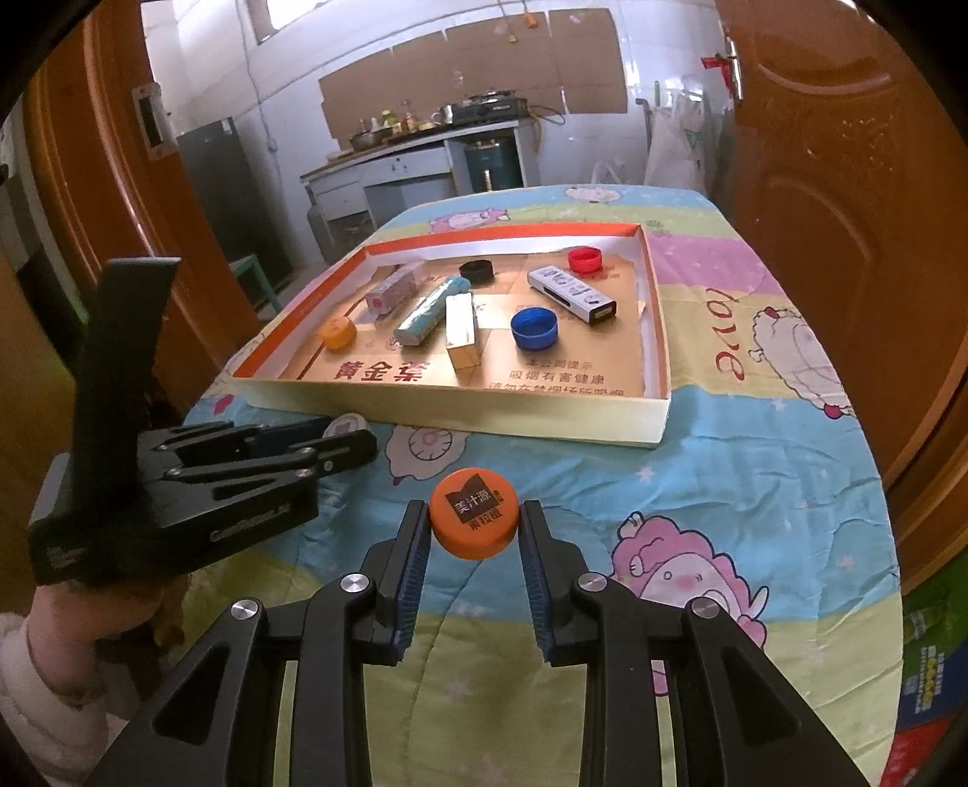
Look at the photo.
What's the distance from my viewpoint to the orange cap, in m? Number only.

0.115

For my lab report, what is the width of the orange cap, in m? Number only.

0.028

